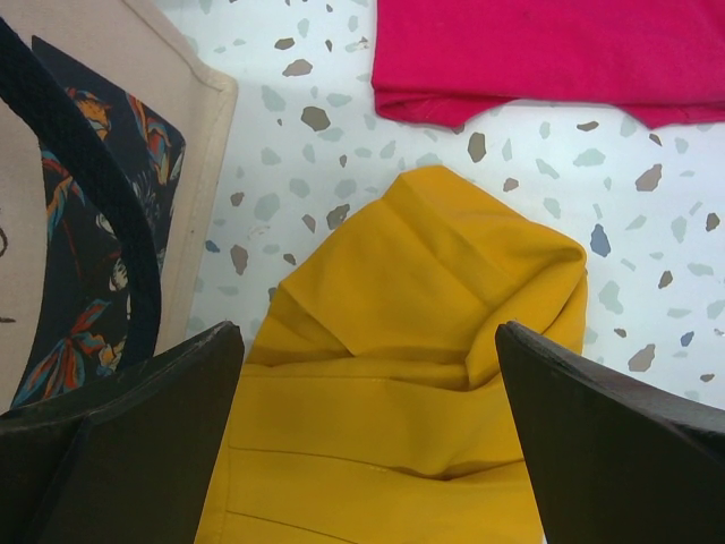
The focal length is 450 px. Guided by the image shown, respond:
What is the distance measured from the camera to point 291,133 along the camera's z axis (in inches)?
12.18

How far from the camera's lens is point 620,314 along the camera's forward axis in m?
0.29

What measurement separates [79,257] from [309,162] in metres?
0.17

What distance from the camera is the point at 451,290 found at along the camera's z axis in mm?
262

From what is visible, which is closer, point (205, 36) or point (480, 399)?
point (480, 399)

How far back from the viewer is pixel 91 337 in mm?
198

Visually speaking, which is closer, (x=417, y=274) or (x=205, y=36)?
(x=417, y=274)

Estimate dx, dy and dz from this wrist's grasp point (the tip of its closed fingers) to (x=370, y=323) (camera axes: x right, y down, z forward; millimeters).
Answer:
(1, 9, 124)

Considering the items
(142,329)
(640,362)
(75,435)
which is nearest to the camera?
(75,435)

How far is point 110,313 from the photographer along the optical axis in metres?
0.21

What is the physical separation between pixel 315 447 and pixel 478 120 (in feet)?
0.77

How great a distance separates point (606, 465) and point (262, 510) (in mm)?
223

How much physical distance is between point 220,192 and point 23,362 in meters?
0.18

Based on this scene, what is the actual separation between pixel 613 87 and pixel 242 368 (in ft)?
0.96

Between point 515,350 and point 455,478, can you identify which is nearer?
point 515,350

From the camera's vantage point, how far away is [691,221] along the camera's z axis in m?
0.29

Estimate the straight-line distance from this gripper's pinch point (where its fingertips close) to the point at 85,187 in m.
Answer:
0.11

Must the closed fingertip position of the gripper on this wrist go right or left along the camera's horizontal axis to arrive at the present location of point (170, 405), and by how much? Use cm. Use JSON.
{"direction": "left", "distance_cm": 4.3}

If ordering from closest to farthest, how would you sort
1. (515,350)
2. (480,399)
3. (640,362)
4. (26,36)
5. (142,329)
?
(515,350) < (26,36) < (142,329) < (480,399) < (640,362)

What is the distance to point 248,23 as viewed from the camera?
31.3cm

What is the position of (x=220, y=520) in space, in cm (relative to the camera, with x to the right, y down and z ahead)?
(-8.7, 13.9, 25.3)

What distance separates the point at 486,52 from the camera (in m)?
0.29

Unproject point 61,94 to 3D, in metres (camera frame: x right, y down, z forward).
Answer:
(-0.094, -0.056, 0.134)

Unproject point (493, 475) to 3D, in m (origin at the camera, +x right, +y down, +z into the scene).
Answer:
(0.067, 0.109, 0.245)

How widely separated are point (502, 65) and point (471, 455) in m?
0.24

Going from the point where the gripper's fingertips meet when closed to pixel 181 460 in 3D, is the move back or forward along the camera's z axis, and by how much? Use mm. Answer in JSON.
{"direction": "back", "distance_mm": 46}

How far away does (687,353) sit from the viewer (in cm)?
29.0
